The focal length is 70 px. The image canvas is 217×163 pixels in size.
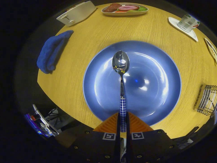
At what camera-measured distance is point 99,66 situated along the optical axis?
150 millimetres

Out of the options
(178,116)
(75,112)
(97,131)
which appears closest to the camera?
(97,131)

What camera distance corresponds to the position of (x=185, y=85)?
0.110m

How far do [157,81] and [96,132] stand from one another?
0.489 feet

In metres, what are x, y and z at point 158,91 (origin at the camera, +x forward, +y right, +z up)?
(0.128, 0.104, -0.023)

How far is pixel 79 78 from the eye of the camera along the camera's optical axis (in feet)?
0.634

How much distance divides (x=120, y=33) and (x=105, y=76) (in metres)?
0.144

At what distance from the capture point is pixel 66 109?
0.706 ft

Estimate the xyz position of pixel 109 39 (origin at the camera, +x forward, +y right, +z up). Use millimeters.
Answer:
(169, -4, 127)

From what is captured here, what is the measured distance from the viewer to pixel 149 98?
0.440ft

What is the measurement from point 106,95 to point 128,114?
0.062 m

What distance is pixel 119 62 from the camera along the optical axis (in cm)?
13.9

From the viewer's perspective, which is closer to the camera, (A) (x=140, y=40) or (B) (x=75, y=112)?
(A) (x=140, y=40)

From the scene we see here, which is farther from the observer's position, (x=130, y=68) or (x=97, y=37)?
(x=97, y=37)

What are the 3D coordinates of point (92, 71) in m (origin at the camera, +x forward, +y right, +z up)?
(0.147, -0.033, 0.022)

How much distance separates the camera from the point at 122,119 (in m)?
0.118

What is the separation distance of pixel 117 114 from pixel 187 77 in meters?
0.203

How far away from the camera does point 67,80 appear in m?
0.209

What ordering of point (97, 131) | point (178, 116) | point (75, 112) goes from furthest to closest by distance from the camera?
point (75, 112), point (178, 116), point (97, 131)

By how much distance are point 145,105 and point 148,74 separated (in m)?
0.078

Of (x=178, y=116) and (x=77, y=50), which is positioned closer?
(x=178, y=116)

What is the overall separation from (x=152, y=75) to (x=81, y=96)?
0.604 feet

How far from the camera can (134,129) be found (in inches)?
2.87
